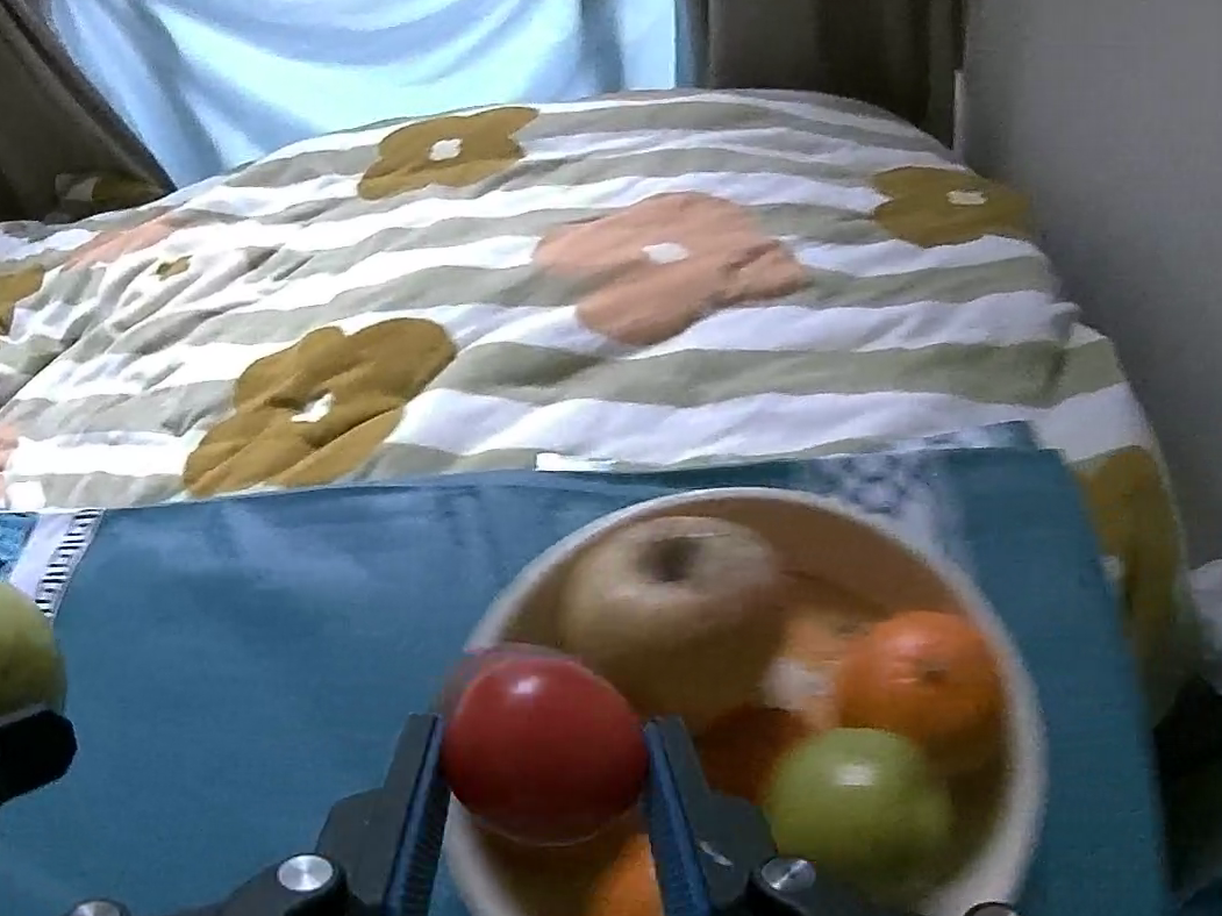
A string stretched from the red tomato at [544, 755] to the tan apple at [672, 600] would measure 4 inches.
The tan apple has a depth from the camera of 8 inches.
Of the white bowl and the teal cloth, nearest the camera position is the white bowl.
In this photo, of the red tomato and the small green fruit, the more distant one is the small green fruit.
